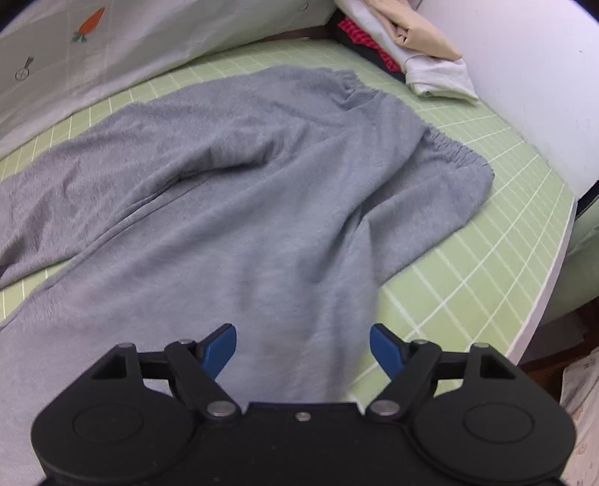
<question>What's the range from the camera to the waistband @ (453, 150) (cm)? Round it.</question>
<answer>33</answer>
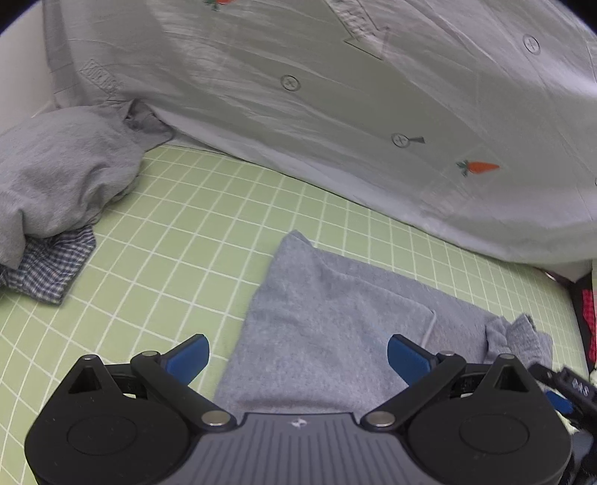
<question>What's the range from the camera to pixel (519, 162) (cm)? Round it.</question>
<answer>32</answer>
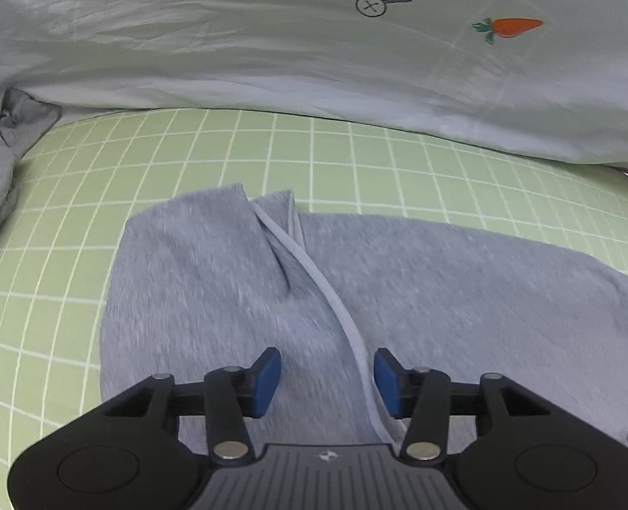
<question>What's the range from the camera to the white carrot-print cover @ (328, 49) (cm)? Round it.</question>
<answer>28</answer>
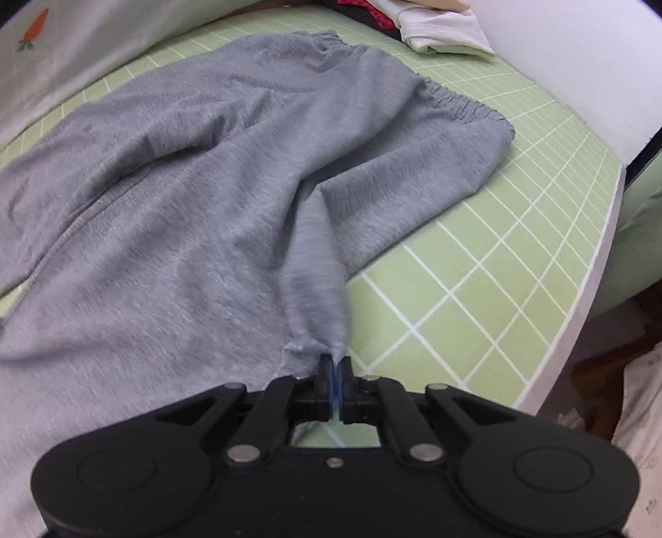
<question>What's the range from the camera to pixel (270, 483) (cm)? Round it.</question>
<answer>5</answer>
